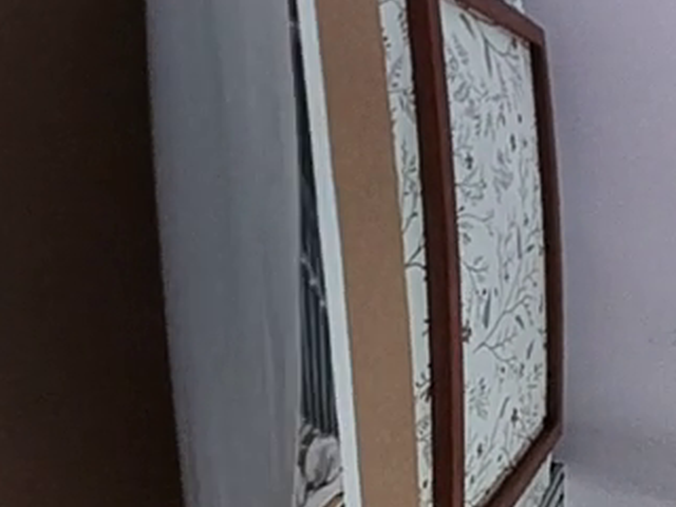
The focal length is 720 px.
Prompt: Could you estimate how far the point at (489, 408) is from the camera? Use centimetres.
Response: 57

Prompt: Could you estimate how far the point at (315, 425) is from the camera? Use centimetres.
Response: 33

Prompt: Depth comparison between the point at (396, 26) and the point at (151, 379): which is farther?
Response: point at (396, 26)

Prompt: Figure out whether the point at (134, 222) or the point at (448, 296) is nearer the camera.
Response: point at (134, 222)

